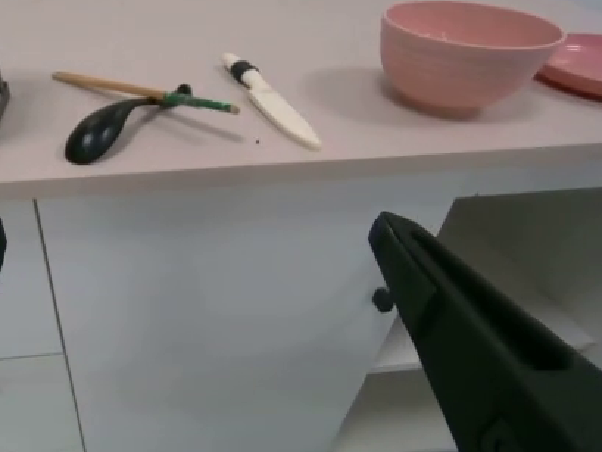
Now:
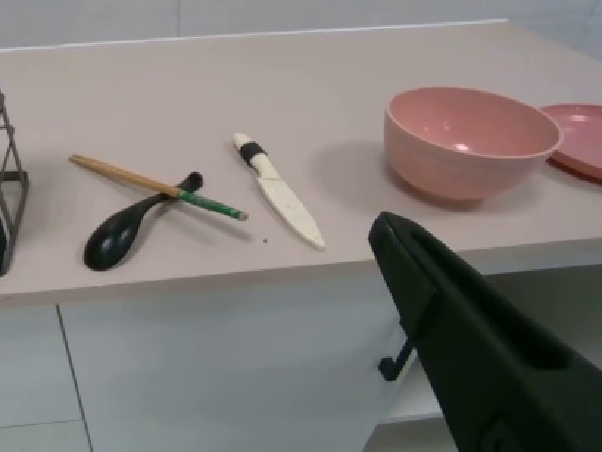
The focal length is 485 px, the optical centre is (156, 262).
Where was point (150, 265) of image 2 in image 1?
[135, 160]
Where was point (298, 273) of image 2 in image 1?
[291, 169]
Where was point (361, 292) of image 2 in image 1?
[356, 201]
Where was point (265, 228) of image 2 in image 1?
[257, 132]
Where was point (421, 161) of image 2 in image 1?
[419, 62]
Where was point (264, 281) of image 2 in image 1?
[256, 178]
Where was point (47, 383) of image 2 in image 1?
[26, 304]
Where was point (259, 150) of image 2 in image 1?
[250, 67]
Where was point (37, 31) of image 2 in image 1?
out of view
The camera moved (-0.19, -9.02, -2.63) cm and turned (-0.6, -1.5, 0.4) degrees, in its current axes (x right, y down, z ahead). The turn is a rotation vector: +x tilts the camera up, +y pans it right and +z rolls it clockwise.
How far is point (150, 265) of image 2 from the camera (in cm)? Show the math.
Match in image 1: (135, 160)
Lens distortion: small
Without the rotation = (135, 160) rotated by (0.6, 1.5, -0.4) degrees = (147, 155)
Shift in y = 155 − 265 = -110 px
Pixels from centre = 155 − 262 = -107 px
Depth = (focal length × move down − pixels from centre × move ahead) / shift = (485 × (-9.02) − (-107) × (-2.63)) / (-110) = (-4374.7 − 281.41) / (-110) = -4656.11 / (-110) = 42.3 cm
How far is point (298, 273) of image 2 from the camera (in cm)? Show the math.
Match in image 1: (291, 169)
Lens distortion: small
Without the rotation = (291, 169) rotated by (0.6, 1.5, -0.4) degrees = (304, 162)
Shift in y = 162 − 273 = -111 px
Pixels from centre = 162 − 262 = -100 px
Depth = (focal length × move down − pixels from centre × move ahead) / shift = (485 × (-9.02) − (-100) × (-2.63)) / (-111) = (-4374.7 − 263) / (-111) = -4637.7 / (-111) = 41.8 cm
